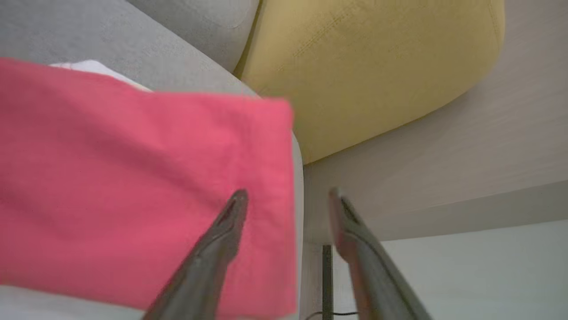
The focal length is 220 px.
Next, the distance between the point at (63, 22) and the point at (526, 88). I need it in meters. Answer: 0.636
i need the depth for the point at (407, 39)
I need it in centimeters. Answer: 31.0
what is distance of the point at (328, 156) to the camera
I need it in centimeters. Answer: 62.8
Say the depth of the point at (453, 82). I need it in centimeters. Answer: 36.9
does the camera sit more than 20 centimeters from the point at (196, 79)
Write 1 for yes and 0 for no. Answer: 1
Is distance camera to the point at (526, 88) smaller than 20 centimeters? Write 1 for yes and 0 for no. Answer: 0
